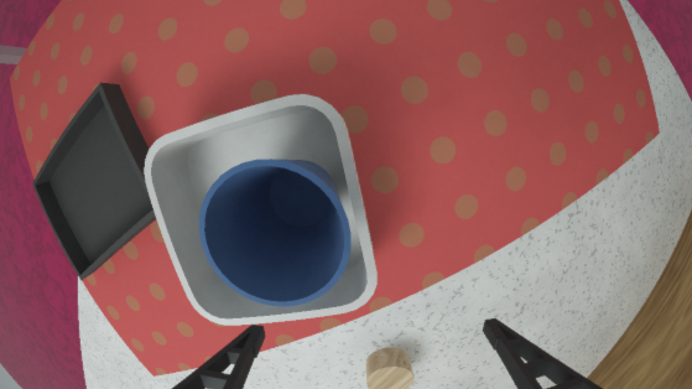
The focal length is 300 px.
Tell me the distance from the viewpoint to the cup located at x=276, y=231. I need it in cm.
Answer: 19.6 centimetres
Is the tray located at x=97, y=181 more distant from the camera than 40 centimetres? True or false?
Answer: False
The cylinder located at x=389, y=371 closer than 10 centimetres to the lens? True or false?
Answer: False
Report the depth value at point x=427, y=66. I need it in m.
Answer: 0.192 metres
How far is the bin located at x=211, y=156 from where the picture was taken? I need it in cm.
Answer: 20.6 centimetres
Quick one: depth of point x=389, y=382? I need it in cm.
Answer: 22.7 centimetres
